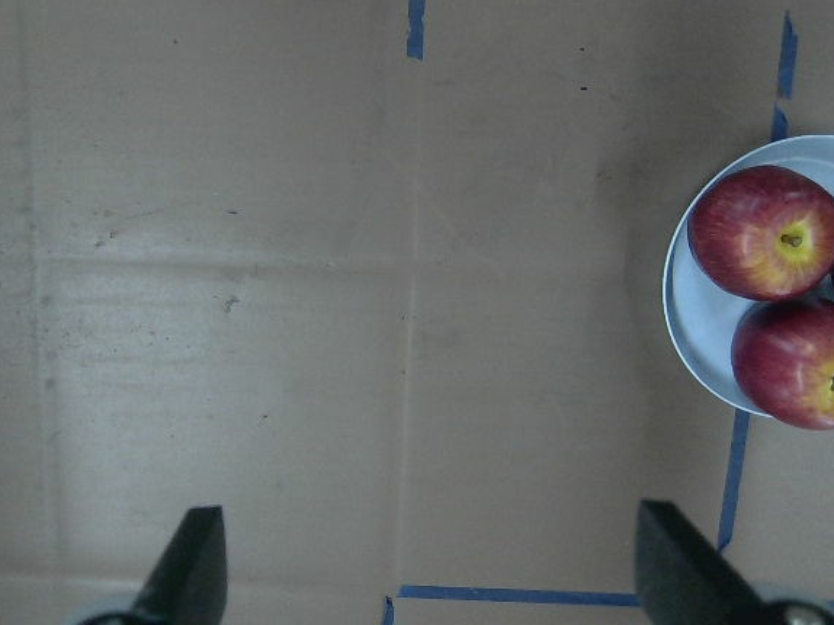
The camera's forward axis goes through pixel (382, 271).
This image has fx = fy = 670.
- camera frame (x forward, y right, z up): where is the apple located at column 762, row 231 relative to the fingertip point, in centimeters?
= (21.3, 20.1, 8.2)
